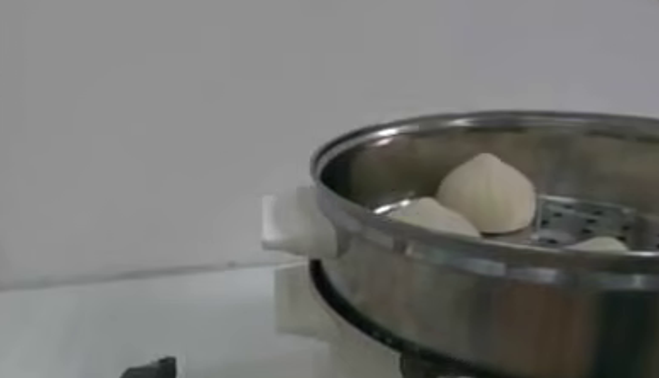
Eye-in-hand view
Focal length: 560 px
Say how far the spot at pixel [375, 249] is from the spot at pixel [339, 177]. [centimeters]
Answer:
12.4 centimeters.
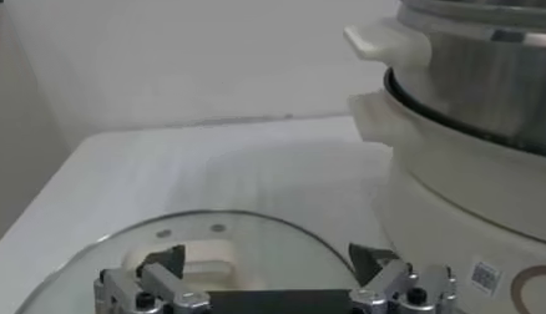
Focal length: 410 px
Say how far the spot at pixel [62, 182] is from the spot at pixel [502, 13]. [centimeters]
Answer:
50.7 centimeters.
